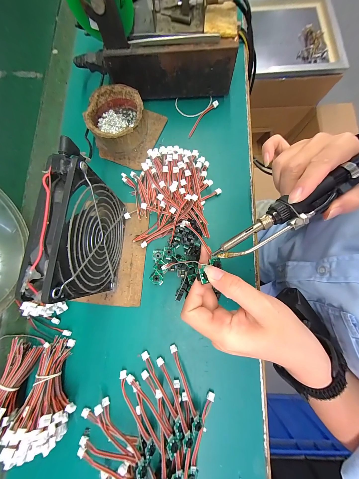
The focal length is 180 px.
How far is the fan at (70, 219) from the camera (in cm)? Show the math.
Edge pixels: (68, 137), (29, 301)
True span ≈ 18.3 cm
Span in the image = sqrt((68 - 29)^2 + (301 - 137)^2) = 169 px
Depth = focal length * true span / span in the image = 180 * 18.3 / 169 = 19.5 cm
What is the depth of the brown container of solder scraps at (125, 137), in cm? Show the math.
Edge pixels: (115, 84), (115, 154)
True span ≈ 10.6 cm
Span in the image = 154 - 84 = 70 px
Depth = focal length * true span / span in the image = 180 * 10.6 / 70 = 27.3 cm
